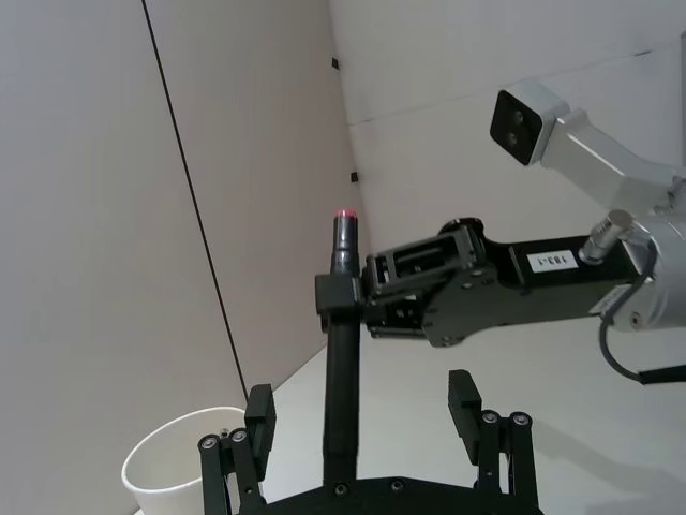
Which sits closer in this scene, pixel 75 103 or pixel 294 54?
pixel 75 103

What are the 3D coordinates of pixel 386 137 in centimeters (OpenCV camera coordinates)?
(7.3, -19.9, 74.1)

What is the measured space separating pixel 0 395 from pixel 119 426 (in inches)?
4.08

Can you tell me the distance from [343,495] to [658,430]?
0.397 meters

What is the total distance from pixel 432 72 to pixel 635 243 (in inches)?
21.49

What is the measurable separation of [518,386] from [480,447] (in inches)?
15.14

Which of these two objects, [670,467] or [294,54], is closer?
[670,467]

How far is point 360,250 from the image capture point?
31.58 inches

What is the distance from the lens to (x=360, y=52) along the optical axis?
718 mm

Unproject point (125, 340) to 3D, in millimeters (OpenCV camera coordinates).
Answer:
(-205, 84, 394)

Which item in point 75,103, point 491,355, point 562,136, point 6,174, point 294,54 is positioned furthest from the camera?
point 294,54

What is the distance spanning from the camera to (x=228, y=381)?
50.3 centimetres

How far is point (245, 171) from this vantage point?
547 millimetres

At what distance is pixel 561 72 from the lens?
0.589m

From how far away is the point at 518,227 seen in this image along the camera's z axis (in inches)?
26.76

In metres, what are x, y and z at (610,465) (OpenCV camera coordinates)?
(0.220, 0.177, 0.347)

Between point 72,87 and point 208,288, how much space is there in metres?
0.236

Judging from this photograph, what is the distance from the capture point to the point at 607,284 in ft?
0.646

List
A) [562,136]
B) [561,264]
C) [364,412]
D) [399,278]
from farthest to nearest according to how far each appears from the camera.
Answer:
[364,412] → [562,136] → [561,264] → [399,278]

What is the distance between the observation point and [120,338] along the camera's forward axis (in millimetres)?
390

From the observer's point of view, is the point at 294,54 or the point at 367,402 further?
the point at 294,54

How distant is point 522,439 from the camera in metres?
0.146

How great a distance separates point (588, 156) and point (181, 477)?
35.6cm
